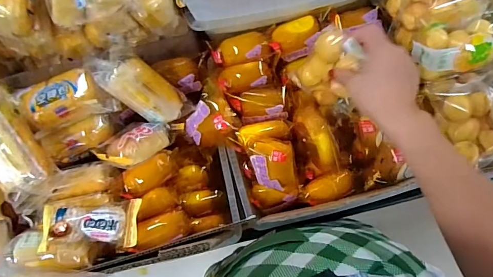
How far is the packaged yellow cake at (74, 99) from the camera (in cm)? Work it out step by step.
Edges: (21, 113), (105, 91)
Actual size: about 12.2 cm
Apparent size = sqrt((105 - 21)^2 + (113 - 91)^2) = 87 px
Focal length: about 370 px
Distance = focal length * actual size / apparent size = 370 * 12.2 / 87 = 51.9 cm
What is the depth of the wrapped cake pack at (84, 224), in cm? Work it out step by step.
Edges: (41, 224), (137, 224)
Actual size: about 12.9 cm
Apparent size = 137 - 41 = 96 px
Distance = focal length * actual size / apparent size = 370 * 12.9 / 96 = 49.7 cm
